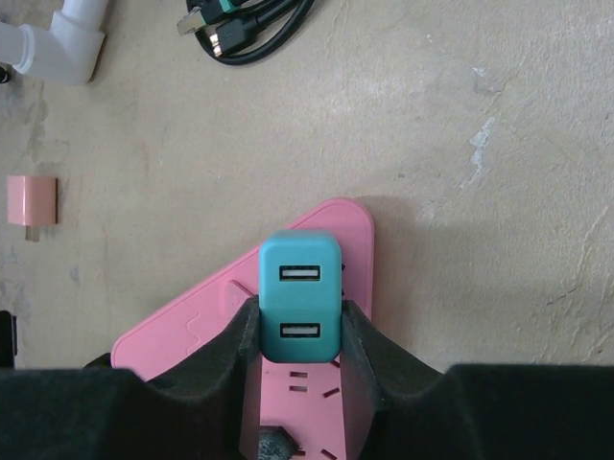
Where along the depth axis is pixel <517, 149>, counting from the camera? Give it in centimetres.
16.2

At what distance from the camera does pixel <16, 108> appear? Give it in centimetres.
40.5

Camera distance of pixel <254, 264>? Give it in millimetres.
171

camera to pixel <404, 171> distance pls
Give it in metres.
0.188

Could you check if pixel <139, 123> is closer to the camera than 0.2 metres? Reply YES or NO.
NO

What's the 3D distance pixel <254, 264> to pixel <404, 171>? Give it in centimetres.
7.9

